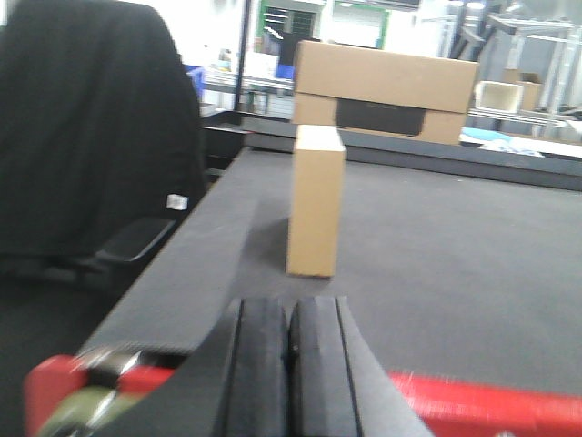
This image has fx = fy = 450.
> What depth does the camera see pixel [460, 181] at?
It's roughly 109.8 cm from the lens.
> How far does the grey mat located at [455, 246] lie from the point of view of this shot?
Approximately 66.2 cm.
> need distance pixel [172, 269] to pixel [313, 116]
My estimate is 76.4 cm.
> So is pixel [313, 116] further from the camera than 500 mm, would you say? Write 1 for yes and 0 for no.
1
